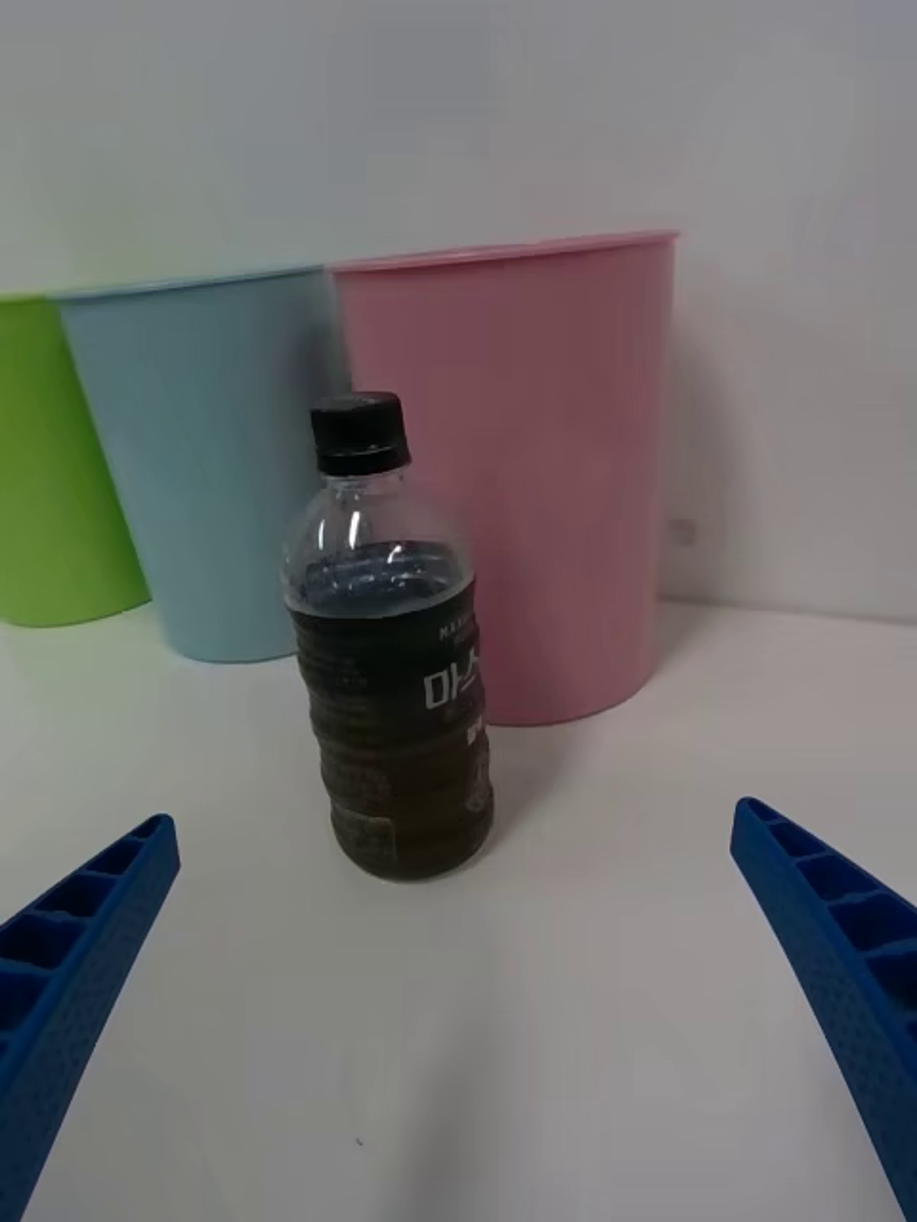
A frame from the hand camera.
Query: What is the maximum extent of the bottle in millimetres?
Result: 184 mm.
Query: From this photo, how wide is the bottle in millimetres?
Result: 66 mm.
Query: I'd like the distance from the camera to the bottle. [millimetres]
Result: 249 mm.
